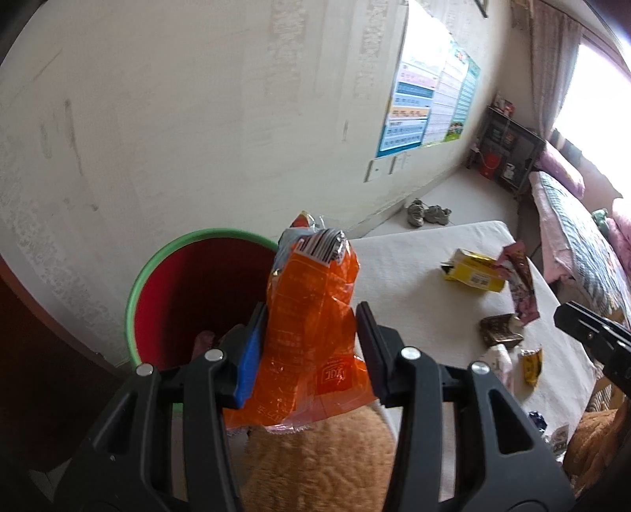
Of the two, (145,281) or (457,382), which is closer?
(457,382)

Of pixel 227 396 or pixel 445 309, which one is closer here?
pixel 227 396

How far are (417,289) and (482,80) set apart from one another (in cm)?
189.4

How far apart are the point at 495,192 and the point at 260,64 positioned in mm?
2361

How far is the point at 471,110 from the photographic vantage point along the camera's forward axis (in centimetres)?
130.7

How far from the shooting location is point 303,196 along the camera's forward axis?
0.650m

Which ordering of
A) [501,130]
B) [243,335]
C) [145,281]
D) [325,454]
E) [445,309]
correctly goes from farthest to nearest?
[501,130] > [445,309] > [145,281] > [325,454] > [243,335]

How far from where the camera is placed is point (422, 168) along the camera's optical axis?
3.915 feet

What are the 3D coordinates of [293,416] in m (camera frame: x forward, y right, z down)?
(0.110, -0.012, 0.093)

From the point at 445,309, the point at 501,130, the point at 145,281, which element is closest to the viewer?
the point at 145,281

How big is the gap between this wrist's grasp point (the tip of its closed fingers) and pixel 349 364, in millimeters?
35

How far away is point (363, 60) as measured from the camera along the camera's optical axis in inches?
18.26

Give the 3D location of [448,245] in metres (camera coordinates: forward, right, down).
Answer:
(0.414, 0.256, -0.003)

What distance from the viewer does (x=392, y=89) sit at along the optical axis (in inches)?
23.98

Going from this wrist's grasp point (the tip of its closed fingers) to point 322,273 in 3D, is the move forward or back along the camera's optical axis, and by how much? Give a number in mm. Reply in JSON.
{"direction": "back", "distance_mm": 29}

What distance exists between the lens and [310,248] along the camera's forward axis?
0.341 ft

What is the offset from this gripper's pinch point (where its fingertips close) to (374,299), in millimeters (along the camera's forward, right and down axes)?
(184, 81, 34)

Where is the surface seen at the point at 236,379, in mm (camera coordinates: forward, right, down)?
(68, -25, 43)

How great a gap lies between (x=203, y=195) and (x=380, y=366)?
44.8 centimetres

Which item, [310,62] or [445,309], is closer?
[445,309]

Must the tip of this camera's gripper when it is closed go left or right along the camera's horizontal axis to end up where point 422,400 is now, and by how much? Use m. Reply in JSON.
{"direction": "right", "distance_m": 0.030}

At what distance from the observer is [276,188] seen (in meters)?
0.558

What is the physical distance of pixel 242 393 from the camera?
0.216ft

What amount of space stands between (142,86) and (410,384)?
0.417m

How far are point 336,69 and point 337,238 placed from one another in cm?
51.8

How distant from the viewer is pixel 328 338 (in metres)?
0.104

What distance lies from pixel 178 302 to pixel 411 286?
1.159 feet
